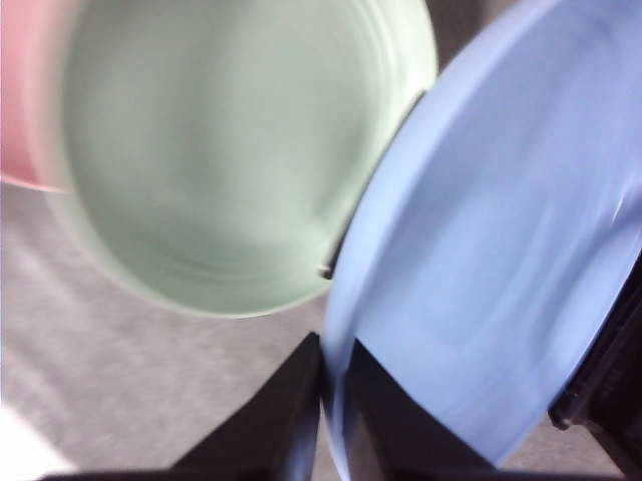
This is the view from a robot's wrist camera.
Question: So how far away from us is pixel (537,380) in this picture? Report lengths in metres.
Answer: 0.210 metres

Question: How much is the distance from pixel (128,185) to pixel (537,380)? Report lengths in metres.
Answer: 0.205 metres

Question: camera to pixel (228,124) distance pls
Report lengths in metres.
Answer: 0.226 metres

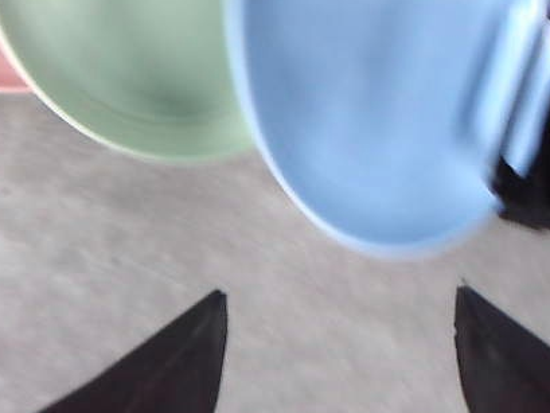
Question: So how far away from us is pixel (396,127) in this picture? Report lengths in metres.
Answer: 0.284 metres

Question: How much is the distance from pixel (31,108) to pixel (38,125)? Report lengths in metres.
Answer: 0.016 metres

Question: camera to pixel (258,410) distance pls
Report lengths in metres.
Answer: 0.364 metres

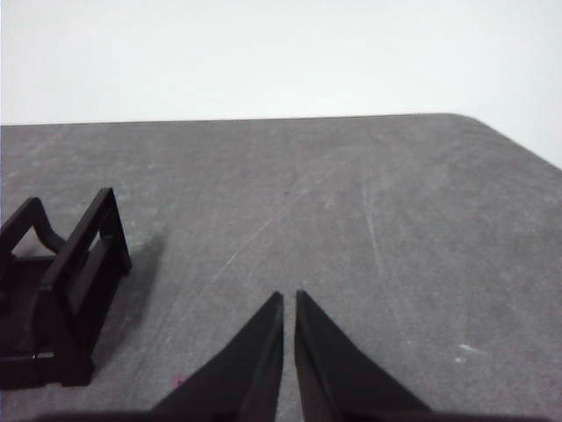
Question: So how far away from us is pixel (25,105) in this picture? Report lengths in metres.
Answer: 0.661 metres

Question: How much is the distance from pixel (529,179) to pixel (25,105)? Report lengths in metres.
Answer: 0.774 metres

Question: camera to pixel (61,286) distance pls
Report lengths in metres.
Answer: 0.220 metres

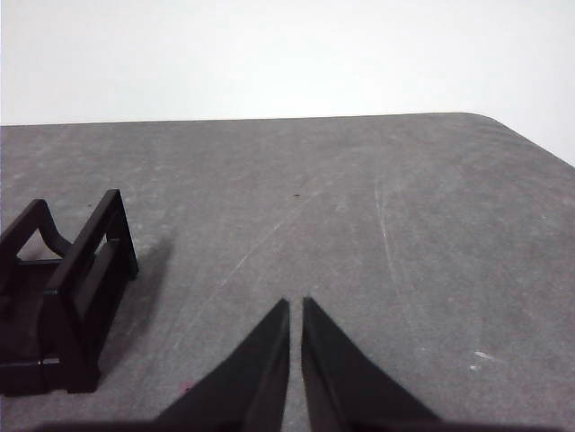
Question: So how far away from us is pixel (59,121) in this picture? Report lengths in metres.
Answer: 0.679 metres

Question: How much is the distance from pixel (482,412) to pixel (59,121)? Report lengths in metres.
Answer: 0.721 metres

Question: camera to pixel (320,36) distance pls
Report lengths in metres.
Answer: 0.646 metres

